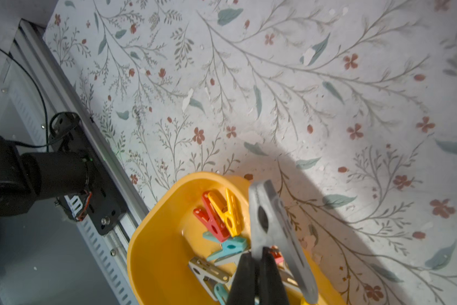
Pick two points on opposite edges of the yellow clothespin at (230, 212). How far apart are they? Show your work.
Real size ≈ 4.9 cm
Edges: (219, 193), (242, 230)
Apparent size = sqrt((242 - 219)^2 + (230 - 193)^2) = 44 px
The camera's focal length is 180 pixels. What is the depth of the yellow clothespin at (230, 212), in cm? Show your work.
Distance = focal length * real size / apparent size = 180 * 4.9 / 44 = 20.0 cm
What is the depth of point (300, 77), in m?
0.19
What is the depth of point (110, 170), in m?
0.28
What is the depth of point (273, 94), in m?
0.20
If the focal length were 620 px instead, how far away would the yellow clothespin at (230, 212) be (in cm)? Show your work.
Distance = focal length * real size / apparent size = 620 * 4.9 / 44 = 69.0 cm
